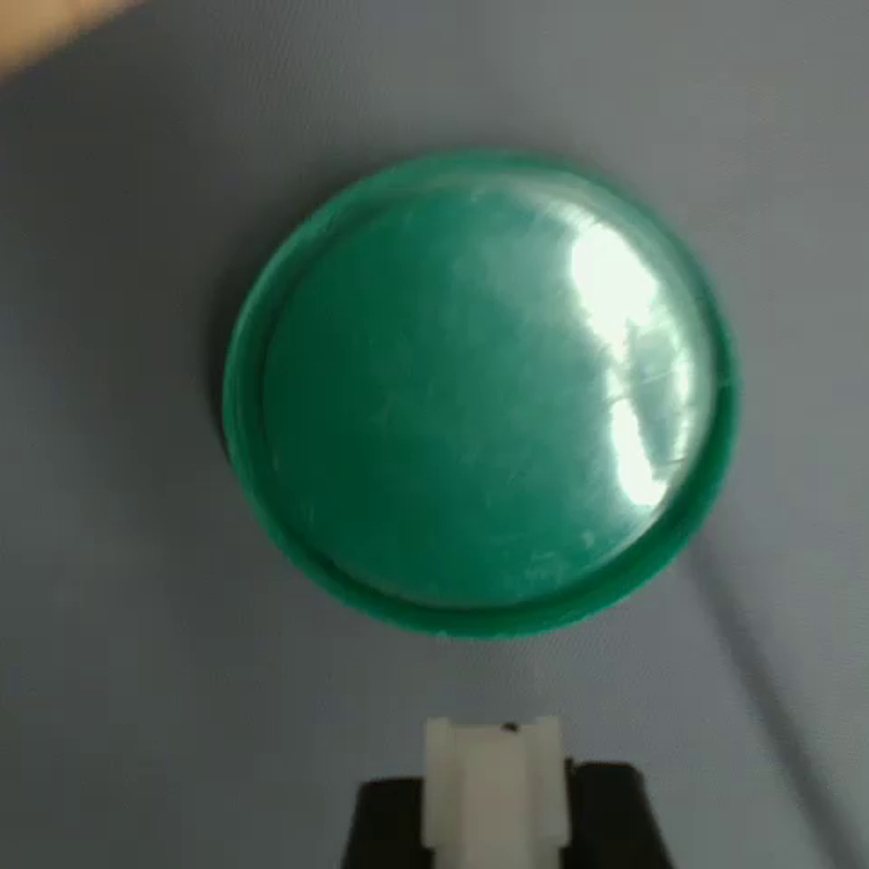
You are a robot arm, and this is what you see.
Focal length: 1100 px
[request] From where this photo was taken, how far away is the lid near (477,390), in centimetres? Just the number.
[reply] 19.1
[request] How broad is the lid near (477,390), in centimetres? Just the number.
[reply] 8.8
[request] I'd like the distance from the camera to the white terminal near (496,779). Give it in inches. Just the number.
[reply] 4.2
